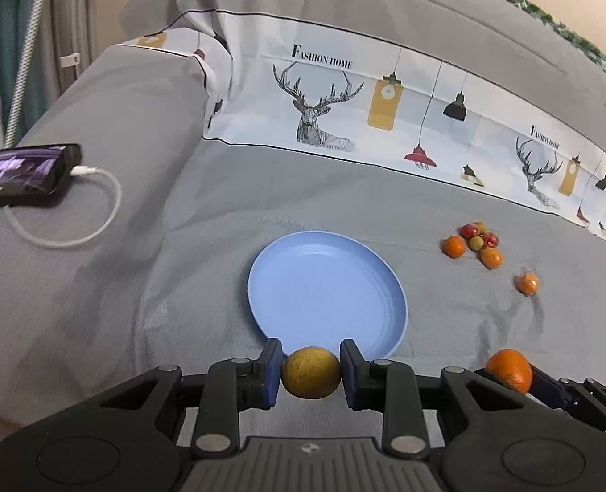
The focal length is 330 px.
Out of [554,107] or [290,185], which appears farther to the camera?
[554,107]

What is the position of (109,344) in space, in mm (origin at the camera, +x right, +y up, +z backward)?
(-174, -86, -251)

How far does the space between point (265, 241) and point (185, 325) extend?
16.0cm

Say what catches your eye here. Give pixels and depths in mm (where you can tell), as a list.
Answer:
- sofa [366,201]: 552 mm
- empty blue plate [326,289]: 412 mm
- yellowish fruit [311,371]: 122 mm
- charging phone [20,169]

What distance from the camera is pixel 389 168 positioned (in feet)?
2.095

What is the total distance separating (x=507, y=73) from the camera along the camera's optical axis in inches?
23.35

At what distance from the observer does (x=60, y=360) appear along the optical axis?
18.4cm

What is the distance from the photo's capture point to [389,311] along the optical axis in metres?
0.404

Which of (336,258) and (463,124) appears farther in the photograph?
(463,124)

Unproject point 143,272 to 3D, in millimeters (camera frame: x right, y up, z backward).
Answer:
(-181, -28, -345)

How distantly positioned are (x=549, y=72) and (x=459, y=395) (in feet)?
2.949

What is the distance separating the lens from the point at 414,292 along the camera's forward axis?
446 mm

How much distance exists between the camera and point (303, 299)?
39.7 cm

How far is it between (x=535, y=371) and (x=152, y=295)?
0.379m

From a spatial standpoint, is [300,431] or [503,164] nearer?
[300,431]

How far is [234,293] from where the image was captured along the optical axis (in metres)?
0.382

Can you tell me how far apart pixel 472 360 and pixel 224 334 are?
12.59 inches

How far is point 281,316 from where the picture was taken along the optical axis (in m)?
0.375
